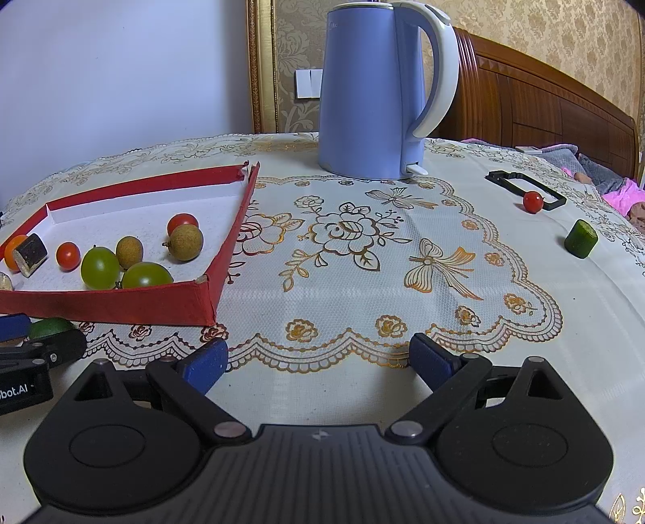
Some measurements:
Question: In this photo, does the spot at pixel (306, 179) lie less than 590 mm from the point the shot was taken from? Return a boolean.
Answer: true

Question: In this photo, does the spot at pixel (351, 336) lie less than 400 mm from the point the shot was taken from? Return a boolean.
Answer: true

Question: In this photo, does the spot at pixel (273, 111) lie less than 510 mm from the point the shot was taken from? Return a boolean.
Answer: false

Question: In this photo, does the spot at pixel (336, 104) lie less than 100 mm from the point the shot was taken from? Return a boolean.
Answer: false

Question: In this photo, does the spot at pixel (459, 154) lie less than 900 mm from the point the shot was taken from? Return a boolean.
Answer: true

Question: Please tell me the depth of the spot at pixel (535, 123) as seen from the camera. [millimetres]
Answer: 856 mm.

